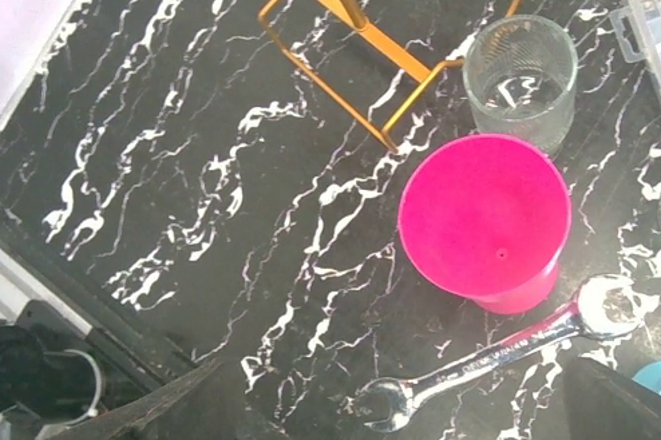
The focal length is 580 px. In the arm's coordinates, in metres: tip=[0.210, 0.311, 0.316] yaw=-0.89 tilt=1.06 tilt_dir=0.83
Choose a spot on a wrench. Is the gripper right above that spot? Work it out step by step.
Wrench: pixel (584, 318)
Spot straight below the gripper: (508, 382)
Gap right in the image ≈ 0.056 m
Gap up in the image ≈ 0.044 m
Image right, in the arm's axes = (cos(yaw), sin(yaw)) = (cos(-0.89), sin(-0.89)) = (0.629, -0.777)
Image up, in the arm's axes = (-sin(yaw), cos(yaw)) = (0.777, 0.629)
Move = gap right * image right + gap up * image up = 0.056 * (0.629, -0.777) + 0.044 * (0.777, 0.629) = (0.069, -0.016) m
Target = tip + move = (0.210, 0.311) + (0.069, -0.016) = (0.279, 0.295) m
Length of the move = sqrt(0.069^2 + (-0.016)^2) = 0.071 m
Lined up (within 0.02 m)? 0.071 >= 0.02, so no
